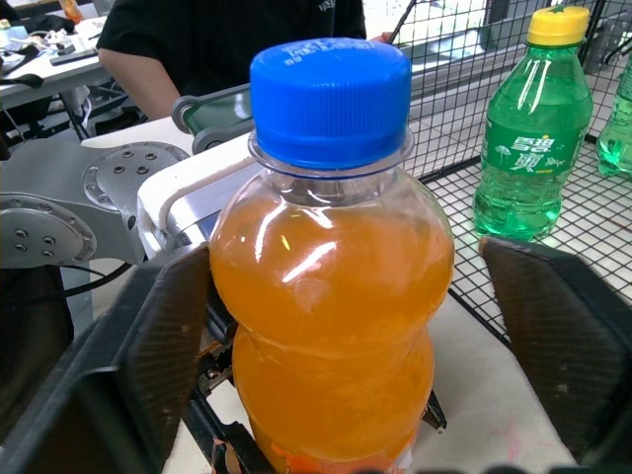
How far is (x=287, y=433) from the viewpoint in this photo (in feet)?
0.368

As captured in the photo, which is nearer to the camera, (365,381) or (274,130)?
(274,130)

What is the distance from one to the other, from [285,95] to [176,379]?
2.17 inches

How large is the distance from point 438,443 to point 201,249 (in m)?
0.169

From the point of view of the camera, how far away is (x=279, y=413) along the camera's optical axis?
11.1 centimetres

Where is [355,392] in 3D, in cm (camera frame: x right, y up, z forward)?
(1.2, -4.1, 10.1)

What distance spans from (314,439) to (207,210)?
0.076m

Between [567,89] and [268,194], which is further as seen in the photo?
[567,89]

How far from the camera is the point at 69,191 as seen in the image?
7.76 inches

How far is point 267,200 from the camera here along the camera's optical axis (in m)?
0.086

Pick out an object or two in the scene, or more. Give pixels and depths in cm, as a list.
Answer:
- green soda bottle [523, 148]: 24.9 cm

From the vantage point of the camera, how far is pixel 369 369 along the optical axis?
0.097 meters

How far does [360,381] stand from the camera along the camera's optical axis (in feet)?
0.324

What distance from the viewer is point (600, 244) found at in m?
0.288

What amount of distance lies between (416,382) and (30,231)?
0.204 meters

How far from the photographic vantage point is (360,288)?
0.263 ft

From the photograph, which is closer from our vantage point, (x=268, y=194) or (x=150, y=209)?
(x=268, y=194)

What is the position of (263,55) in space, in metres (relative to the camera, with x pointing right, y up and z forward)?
(-0.009, 0.033, 0.071)
